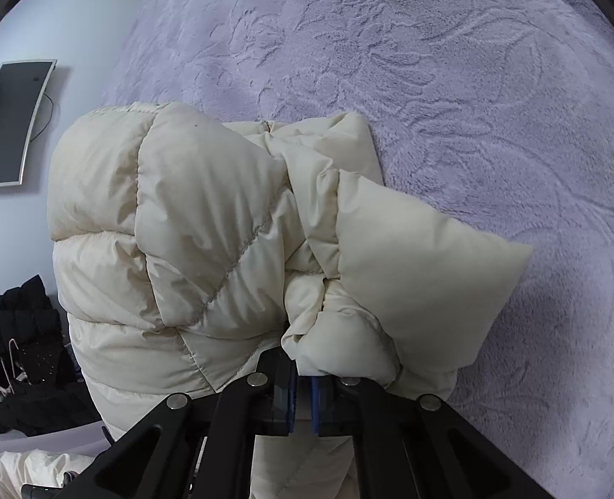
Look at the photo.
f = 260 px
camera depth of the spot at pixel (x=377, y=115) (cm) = 12.3
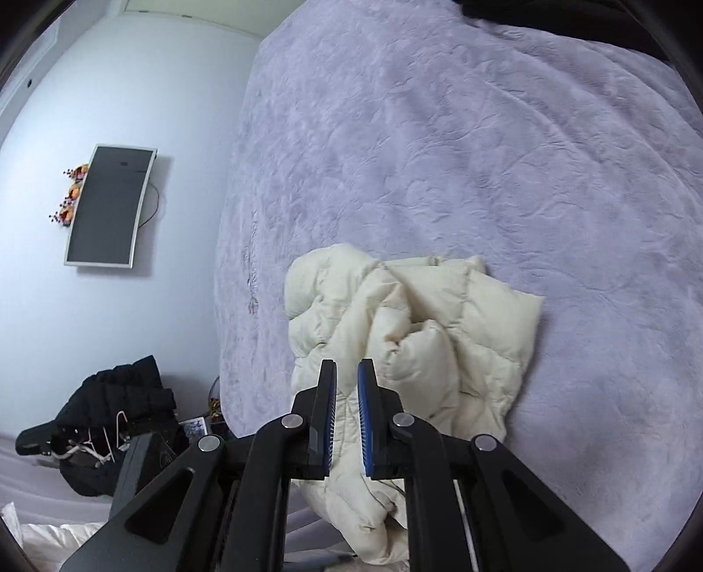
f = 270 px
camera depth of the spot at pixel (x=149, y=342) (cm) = 113.7
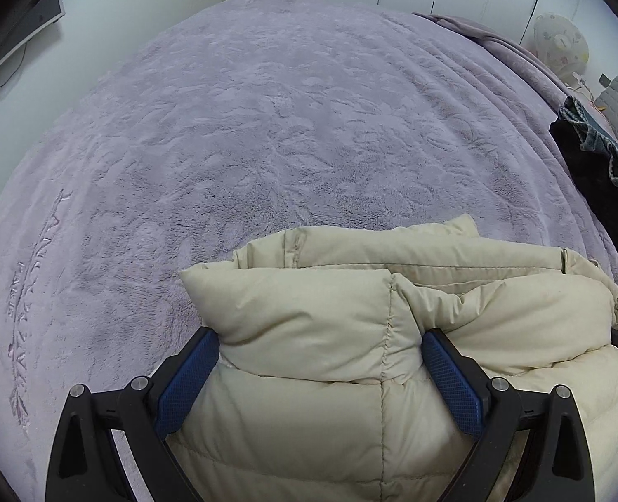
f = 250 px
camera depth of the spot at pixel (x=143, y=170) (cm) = 16.6
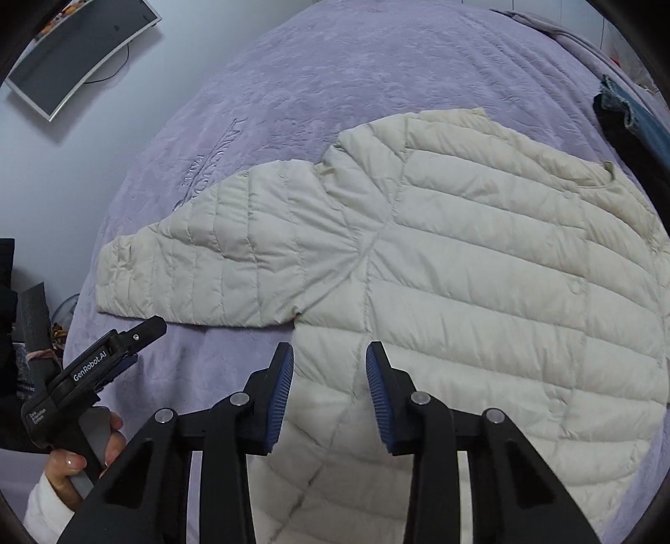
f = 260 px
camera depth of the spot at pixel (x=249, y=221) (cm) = 20.2
